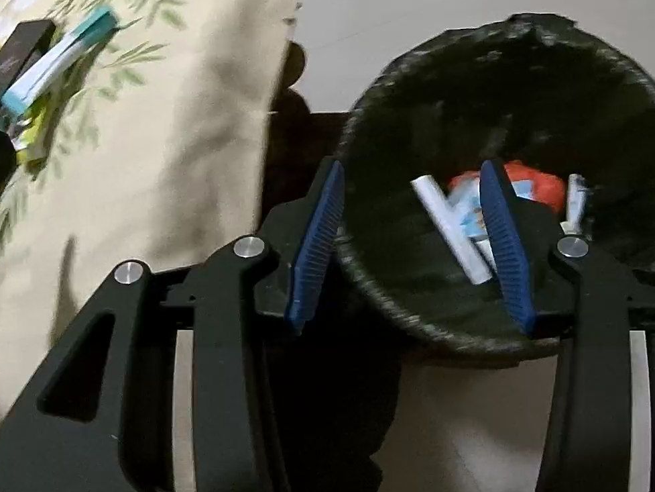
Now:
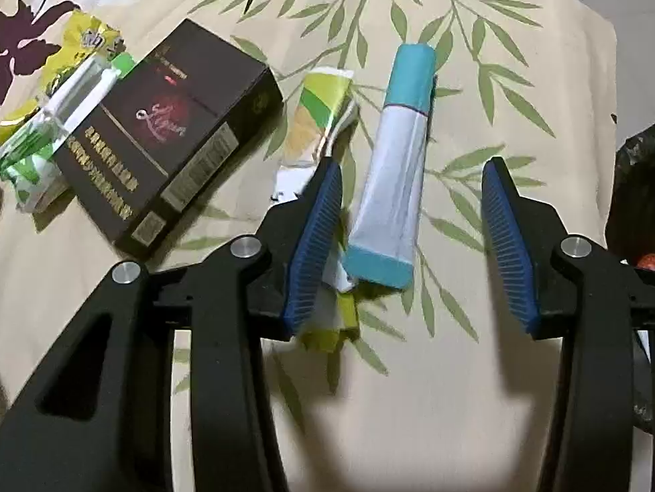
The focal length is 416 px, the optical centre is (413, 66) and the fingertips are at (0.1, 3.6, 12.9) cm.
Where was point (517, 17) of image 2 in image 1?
out of view
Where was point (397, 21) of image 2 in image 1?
out of view
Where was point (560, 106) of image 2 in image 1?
[202, 11]
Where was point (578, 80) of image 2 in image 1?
out of view
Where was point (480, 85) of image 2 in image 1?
[152, 12]
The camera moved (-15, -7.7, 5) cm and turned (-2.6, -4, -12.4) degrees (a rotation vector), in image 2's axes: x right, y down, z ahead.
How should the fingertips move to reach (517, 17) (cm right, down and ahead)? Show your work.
Match in image 1: out of view, so can't triangulate
Estimated depth: about 19.0 cm
Right of the camera: about 4.9 cm
Down from the camera: about -2.3 cm
From the fingertips = (right, down, depth) - fingertips = (4.9, -2.3, 19.0) - (0.1, 3.6, 12.9) = (4.8, -5.9, 6.1) cm
Is that point where the fingertips would close? no
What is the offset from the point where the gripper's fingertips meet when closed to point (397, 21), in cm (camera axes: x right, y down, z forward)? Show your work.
Match in image 1: out of view, so can't triangulate
Estimated depth: about 18.8 cm
Right of the camera = (x - centre x) * depth / focal length = (397 - 413) * 18.8 / 416 = -0.7 cm
Down from the camera = (y - centre y) * depth / focal length = (21 - 66) * 18.8 / 416 = -2.0 cm
From the fingertips = (right, down, depth) - fingertips = (-0.7, -2.0, 18.8) - (0.1, 3.6, 12.9) = (-0.8, -5.6, 5.9) cm
Is that point where the fingertips would close? no
